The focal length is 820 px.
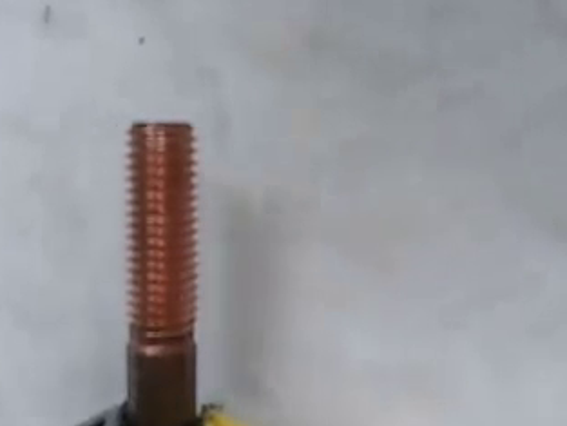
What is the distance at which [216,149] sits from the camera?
0.129 metres

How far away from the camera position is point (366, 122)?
0.121m

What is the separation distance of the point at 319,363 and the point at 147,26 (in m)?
0.059

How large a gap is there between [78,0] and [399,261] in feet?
0.219

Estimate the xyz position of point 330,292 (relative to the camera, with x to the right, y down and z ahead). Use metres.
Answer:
(0.007, 0.012, 0.125)

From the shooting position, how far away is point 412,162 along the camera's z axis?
11.9cm

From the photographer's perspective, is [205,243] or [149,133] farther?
[205,243]

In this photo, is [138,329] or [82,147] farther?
[82,147]

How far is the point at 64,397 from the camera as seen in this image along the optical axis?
14.2 centimetres

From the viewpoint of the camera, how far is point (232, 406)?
0.431 ft

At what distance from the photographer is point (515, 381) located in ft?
0.384

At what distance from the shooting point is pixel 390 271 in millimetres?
121

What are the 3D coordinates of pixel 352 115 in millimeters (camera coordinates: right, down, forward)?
(10, -14, 122)

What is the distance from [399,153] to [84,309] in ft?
0.197

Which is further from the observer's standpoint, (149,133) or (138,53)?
(138,53)

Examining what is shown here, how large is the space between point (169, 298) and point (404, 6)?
0.052m

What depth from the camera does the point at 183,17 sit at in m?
0.129

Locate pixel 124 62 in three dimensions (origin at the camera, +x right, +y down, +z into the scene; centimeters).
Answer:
(-2.6, -2.4, 13.3)

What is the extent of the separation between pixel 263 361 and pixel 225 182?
29 millimetres

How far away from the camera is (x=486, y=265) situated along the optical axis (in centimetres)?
11.7

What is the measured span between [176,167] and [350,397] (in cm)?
4.5
